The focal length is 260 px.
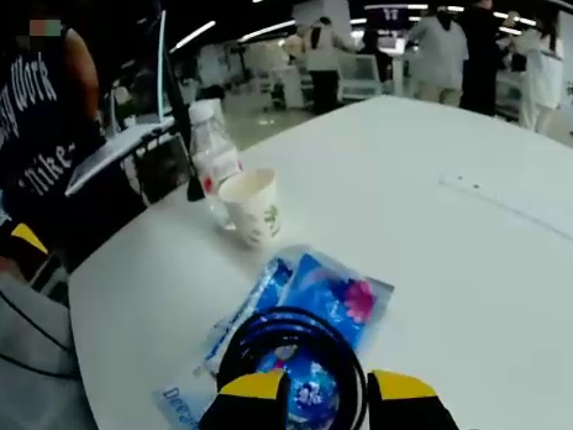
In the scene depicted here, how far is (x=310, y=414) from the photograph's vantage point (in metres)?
0.147

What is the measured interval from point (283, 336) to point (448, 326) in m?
0.149

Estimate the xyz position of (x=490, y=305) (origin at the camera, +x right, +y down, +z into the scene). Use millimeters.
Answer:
(198, 84, 186)

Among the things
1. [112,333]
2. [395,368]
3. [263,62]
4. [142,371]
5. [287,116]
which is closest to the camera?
[395,368]

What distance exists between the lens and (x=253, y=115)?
3968 millimetres

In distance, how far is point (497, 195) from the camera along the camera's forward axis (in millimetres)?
321

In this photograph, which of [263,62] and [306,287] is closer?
[306,287]

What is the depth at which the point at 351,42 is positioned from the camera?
241.4 centimetres

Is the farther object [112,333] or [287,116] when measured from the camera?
[287,116]

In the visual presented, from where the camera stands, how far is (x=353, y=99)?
101.47 inches

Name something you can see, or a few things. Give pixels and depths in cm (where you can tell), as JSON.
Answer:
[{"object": "black coiled cable", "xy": [289, 352]}, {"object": "paper cup", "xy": [252, 206], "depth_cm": 28.1}, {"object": "clear bottle", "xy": [211, 148]}, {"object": "blue packet", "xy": [332, 303], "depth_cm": 21.3}, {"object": "white counter", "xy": [530, 284], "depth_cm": 18.5}]

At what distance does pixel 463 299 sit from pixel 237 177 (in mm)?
291

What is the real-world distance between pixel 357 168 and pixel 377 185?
0.071m

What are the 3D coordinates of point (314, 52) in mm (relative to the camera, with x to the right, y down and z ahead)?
(261, -1961, 2686)

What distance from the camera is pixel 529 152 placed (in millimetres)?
437

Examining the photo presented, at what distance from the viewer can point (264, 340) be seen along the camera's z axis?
0.171 m

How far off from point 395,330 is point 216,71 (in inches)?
218.15

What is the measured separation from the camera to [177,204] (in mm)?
489
